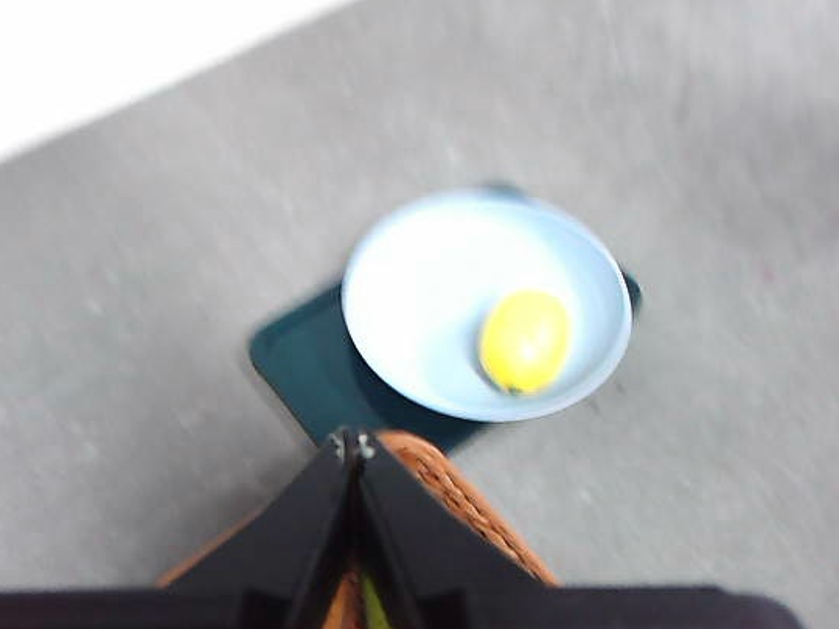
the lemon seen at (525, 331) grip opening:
2.3 in.
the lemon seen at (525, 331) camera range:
17.8 in.
